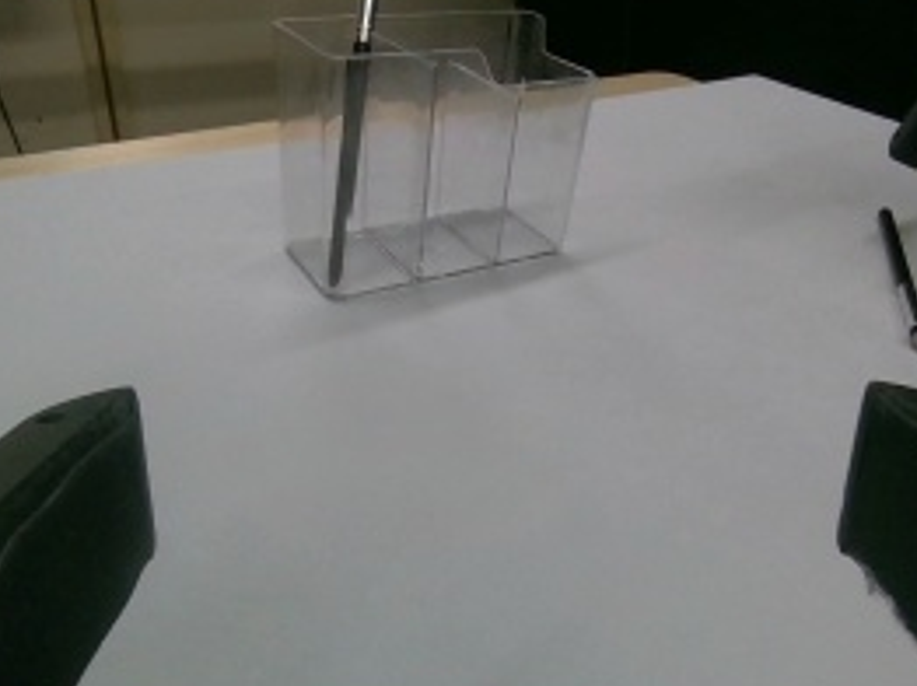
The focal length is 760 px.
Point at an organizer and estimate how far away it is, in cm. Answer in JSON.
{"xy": [474, 99], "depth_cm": 30.0}
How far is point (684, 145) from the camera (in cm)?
51.9
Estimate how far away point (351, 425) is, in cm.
26.1
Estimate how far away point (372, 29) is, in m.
0.32
